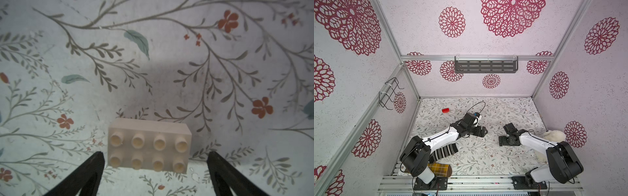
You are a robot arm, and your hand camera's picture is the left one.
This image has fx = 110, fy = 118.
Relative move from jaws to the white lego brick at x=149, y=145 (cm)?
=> Left by 0.6 cm, then up by 1.9 cm, then back by 0.4 cm.
